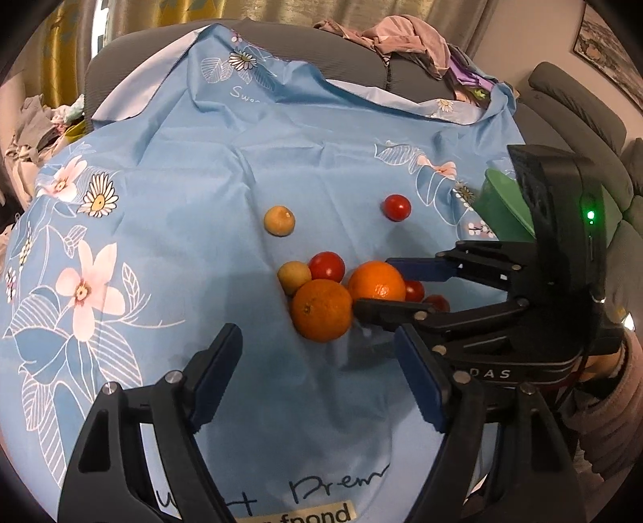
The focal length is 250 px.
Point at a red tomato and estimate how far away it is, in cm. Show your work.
Pixel: (326, 266)
Edge pixels: (308, 264), (345, 268)
Apparent size = √((345 - 308)² + (268 - 264)²) = 37 px
Actual size ≈ 2.8 cm
Depth = focal length · actual size / apparent size = 250 · 2.8 / 37 = 18.9 cm
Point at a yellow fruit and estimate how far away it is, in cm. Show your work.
Pixel: (280, 218)
Edge pixels: (279, 205), (279, 236)
Apparent size = 236 - 205 = 31 px
Actual size ≈ 2.6 cm
Depth = focal length · actual size / apparent size = 250 · 2.6 / 31 = 21.0 cm
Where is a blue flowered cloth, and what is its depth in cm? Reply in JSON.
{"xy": [141, 246], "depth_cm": 16.7}
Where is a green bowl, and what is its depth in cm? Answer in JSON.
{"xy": [498, 204], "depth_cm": 24.2}
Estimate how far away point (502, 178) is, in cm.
32.2
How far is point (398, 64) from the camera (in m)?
0.51
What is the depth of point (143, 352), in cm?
12.4
